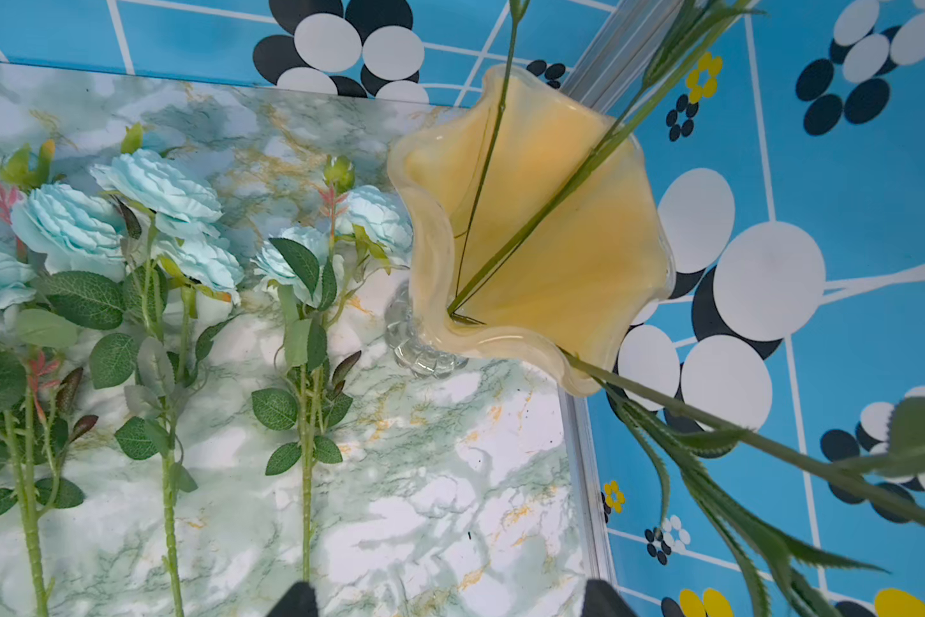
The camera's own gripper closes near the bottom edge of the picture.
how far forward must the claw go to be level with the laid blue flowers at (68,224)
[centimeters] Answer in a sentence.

The remaining forward travel before the fingers are even with the laid blue flowers at (68,224) is 22.3cm.

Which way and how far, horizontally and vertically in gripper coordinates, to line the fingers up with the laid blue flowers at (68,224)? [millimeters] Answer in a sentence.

In gripper coordinates, pointing the fingers straight at the laid blue flowers at (68,224) calls for a shift of 245mm left and 38mm up.

